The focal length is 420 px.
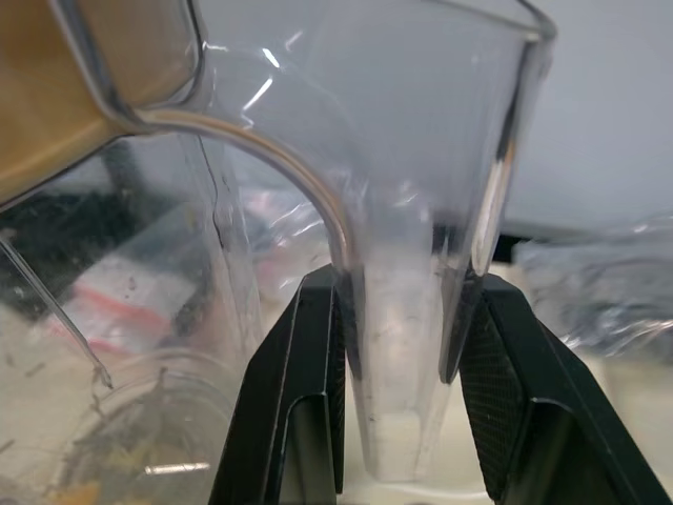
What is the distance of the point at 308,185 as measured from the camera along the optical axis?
0.266ft

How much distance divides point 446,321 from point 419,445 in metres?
0.05

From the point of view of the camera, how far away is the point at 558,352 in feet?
0.21

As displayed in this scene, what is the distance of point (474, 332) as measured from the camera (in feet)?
0.25

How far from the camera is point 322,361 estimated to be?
0.207ft

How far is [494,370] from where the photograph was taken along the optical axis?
0.07 m

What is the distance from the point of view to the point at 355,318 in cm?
7.8

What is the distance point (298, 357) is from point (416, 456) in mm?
70

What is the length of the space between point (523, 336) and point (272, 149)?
0.05 metres

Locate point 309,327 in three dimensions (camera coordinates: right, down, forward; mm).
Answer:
(-4, 13, 68)

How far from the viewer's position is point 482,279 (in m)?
0.07

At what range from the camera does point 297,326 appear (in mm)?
69

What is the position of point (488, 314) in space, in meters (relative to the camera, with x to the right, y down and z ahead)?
(0.027, 0.011, 0.071)

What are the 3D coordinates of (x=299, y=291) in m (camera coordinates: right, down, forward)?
(-0.006, 0.008, 0.076)

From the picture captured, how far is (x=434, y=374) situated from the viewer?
0.279 ft

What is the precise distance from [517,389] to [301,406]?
0.03 metres
